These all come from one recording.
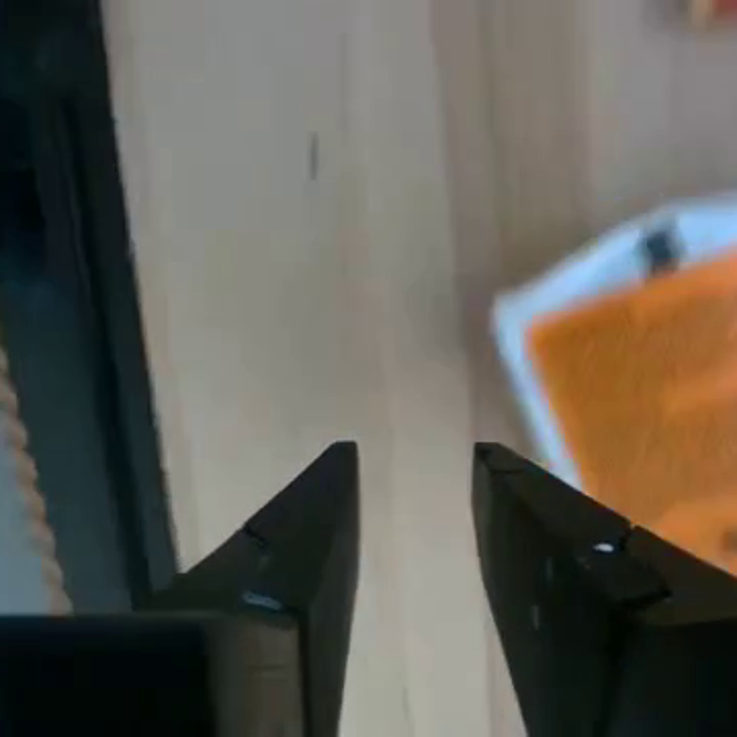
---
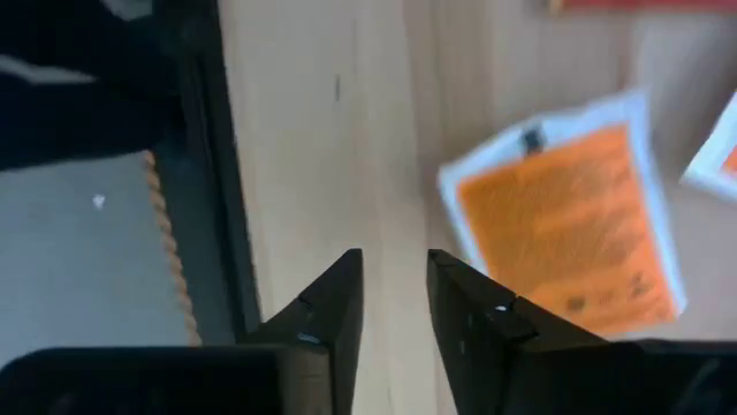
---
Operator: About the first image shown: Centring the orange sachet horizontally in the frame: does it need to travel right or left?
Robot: left
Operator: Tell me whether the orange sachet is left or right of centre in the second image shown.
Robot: right
